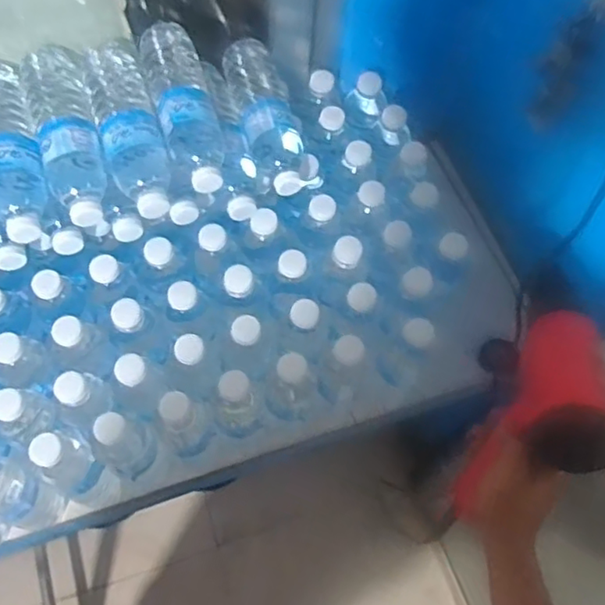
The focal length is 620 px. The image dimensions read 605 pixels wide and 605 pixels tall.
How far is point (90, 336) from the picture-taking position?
0.733 meters

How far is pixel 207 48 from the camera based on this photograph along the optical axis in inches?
34.18

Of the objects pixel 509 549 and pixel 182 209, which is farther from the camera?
pixel 182 209

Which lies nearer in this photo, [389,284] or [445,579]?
[389,284]

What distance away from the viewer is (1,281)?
0.691 m

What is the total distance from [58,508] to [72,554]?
2.660ft

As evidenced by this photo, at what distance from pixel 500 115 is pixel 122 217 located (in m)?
0.526

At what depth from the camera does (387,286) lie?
2.502 feet

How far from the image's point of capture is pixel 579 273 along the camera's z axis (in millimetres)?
763

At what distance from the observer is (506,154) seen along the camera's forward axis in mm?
869

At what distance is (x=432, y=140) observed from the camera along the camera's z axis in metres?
0.919

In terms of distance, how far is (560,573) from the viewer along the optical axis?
1.551 meters

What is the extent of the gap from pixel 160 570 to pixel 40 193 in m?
1.130

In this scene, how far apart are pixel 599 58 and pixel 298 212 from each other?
369 millimetres

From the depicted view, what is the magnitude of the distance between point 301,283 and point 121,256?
218mm

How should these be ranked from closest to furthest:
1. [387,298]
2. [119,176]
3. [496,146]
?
[119,176] → [387,298] → [496,146]

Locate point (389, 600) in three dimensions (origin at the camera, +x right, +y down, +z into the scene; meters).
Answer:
(0.200, 0.690, 1.450)

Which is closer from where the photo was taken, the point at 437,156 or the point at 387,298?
the point at 387,298

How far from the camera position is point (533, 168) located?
2.792 feet

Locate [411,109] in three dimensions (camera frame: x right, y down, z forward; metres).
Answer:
(0.158, -0.279, 0.906)

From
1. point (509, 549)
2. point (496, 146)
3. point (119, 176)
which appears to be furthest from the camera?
point (496, 146)

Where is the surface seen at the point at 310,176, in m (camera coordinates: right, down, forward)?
(0.009, -0.148, 0.729)

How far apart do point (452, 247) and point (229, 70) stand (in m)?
0.345
